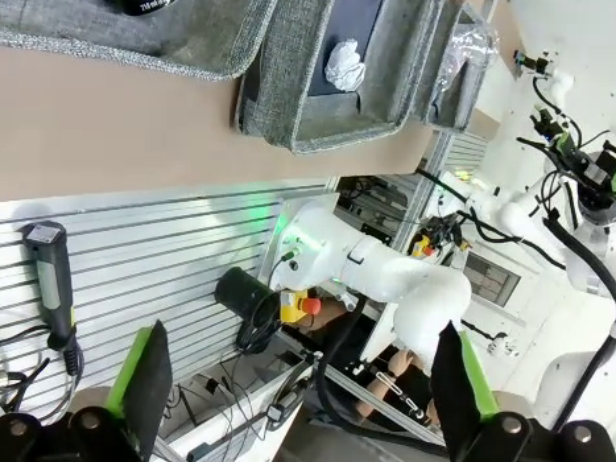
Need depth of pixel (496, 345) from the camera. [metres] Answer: 3.496
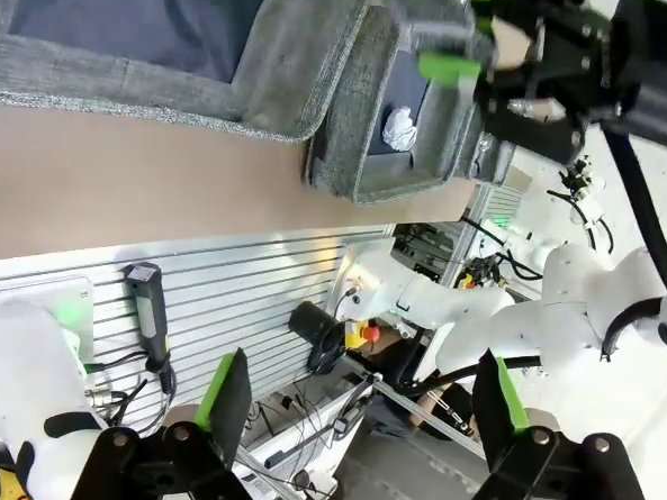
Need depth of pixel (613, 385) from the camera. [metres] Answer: 2.979
